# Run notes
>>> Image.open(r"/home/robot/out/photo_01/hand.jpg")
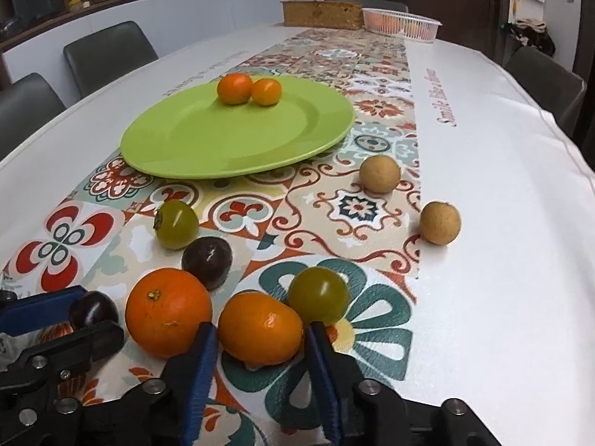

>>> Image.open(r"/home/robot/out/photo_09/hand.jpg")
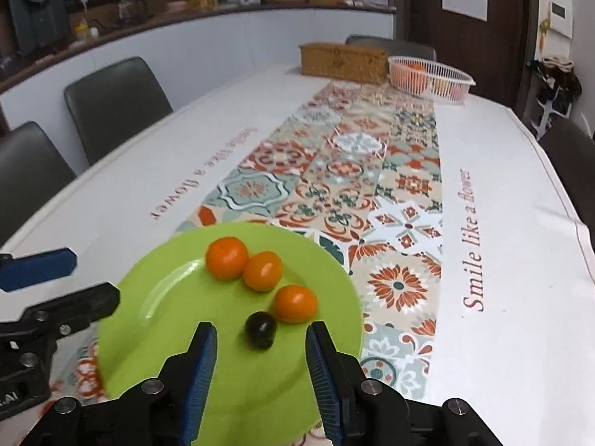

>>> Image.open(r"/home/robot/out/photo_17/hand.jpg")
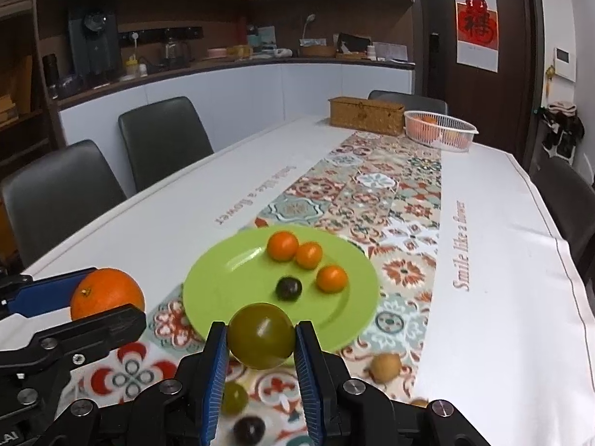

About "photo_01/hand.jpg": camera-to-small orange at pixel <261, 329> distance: 0.111 m
